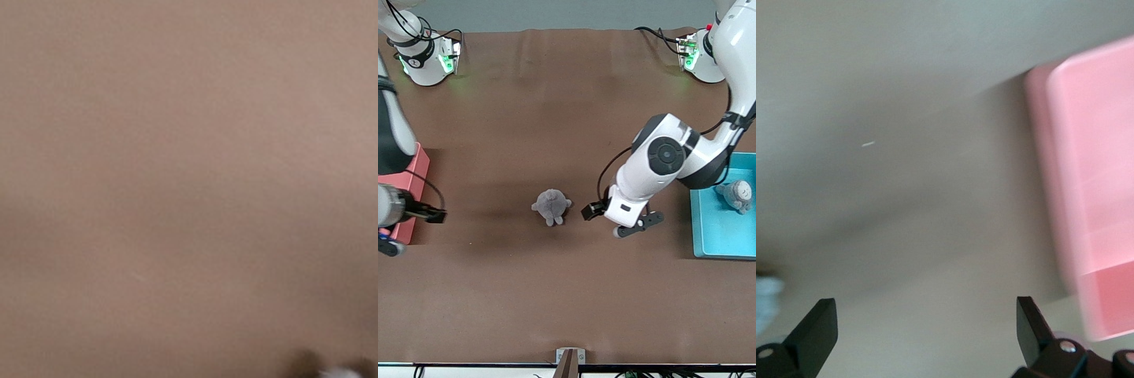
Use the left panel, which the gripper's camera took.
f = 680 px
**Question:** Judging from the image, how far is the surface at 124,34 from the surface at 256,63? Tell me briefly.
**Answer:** Straight line: 57 millimeters.

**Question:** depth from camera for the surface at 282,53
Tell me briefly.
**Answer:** Approximately 292 millimeters.

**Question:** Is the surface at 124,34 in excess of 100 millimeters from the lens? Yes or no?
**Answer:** Yes.

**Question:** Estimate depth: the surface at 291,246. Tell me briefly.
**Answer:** Estimated at 308 millimeters.

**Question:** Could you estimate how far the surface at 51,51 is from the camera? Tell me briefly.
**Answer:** 276 millimeters, roughly.

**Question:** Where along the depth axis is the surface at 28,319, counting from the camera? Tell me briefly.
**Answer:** The camera is 293 millimeters from the surface at 28,319.

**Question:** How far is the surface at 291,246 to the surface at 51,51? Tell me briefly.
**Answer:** ~134 millimeters

